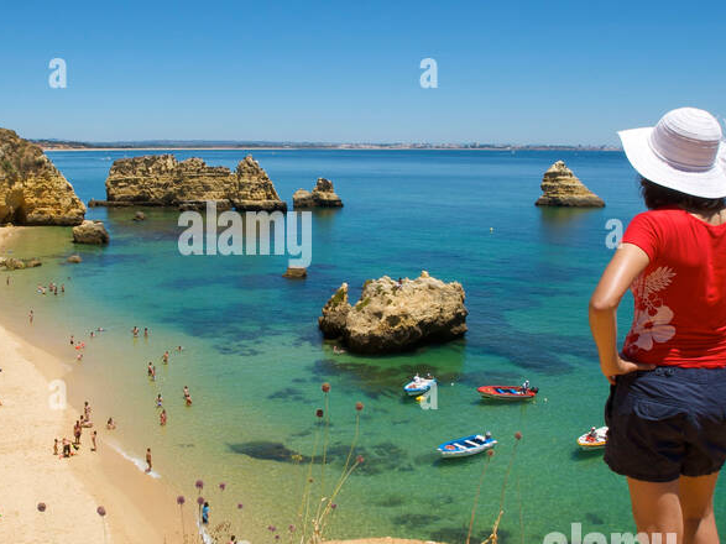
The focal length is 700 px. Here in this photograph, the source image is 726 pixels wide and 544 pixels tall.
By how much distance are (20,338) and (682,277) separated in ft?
103

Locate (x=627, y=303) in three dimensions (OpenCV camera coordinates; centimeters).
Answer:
(1553, 201, 4596)

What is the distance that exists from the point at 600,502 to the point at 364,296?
1454 cm

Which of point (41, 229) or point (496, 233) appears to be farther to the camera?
point (496, 233)

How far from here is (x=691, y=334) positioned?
13.1ft

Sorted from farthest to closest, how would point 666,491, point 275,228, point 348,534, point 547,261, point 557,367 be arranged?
point 275,228, point 547,261, point 557,367, point 348,534, point 666,491

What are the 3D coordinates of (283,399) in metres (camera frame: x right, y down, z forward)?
(-2.90, 4.55, 24.63)

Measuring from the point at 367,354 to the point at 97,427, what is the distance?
12.6 meters

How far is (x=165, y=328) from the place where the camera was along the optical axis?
3364 centimetres

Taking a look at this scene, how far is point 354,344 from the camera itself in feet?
98.3

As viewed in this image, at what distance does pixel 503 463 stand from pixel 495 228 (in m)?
63.0

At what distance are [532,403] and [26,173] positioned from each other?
183 feet

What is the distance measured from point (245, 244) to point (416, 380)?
42.3 m

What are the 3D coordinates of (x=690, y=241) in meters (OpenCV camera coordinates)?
(1.62, -0.14, 3.93)

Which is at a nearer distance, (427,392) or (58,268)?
(427,392)

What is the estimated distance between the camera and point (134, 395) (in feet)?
79.1

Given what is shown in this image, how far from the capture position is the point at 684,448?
13.2 ft

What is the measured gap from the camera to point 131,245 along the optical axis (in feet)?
198

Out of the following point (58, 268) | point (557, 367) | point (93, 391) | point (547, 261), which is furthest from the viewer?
point (547, 261)

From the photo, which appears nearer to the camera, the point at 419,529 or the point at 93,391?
the point at 419,529

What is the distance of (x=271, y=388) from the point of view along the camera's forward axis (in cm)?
2573

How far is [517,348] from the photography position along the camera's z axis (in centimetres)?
3263

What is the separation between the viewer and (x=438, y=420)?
77.4 feet
